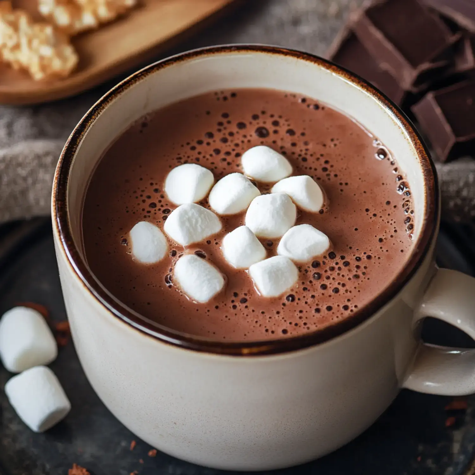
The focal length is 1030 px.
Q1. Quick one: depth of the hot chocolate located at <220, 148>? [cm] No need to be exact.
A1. Approx. 27 centimeters

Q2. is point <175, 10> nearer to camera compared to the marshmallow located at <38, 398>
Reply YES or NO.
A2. NO

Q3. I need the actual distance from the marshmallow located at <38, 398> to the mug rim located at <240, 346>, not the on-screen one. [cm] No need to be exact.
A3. Approx. 7 centimeters

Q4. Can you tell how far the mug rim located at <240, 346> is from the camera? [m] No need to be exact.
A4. Approx. 0.21 meters

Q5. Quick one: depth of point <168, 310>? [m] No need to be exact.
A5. Approx. 0.23 meters

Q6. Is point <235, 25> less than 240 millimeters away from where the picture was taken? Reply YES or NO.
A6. NO

